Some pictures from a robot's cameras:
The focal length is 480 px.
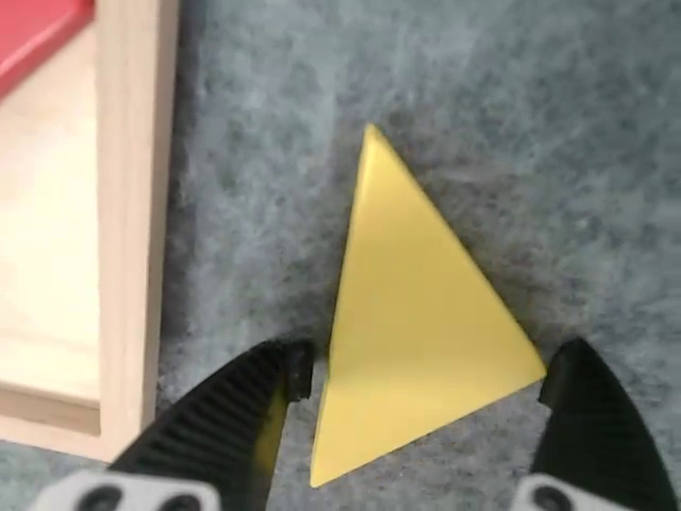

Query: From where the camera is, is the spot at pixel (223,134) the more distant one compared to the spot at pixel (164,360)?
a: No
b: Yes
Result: a: No
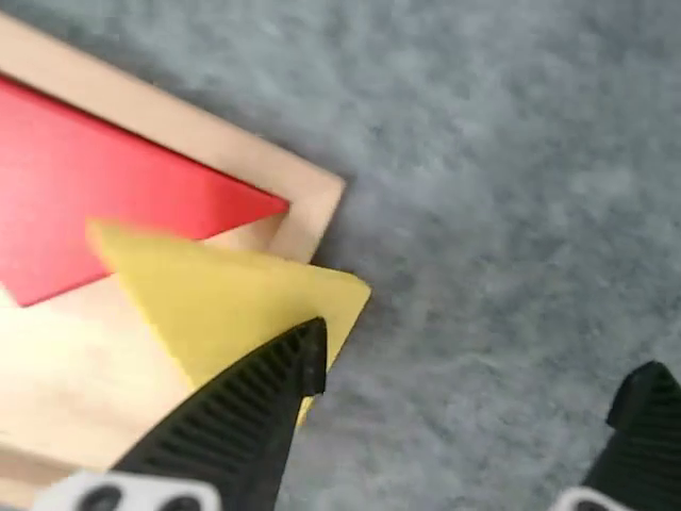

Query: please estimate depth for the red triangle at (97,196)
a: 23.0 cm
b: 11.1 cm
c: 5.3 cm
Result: b: 11.1 cm
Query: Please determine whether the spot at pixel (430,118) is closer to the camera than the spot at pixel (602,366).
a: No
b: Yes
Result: b: Yes
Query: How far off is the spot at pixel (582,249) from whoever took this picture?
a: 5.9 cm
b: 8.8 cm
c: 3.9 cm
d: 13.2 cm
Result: d: 13.2 cm
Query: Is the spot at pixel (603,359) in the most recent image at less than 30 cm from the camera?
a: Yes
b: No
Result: a: Yes
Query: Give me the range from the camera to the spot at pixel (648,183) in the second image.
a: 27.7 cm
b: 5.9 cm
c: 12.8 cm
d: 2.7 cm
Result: c: 12.8 cm
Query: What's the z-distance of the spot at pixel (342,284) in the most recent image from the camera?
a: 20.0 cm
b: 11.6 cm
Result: b: 11.6 cm
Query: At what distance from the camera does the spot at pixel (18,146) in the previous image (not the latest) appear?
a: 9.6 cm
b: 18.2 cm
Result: a: 9.6 cm
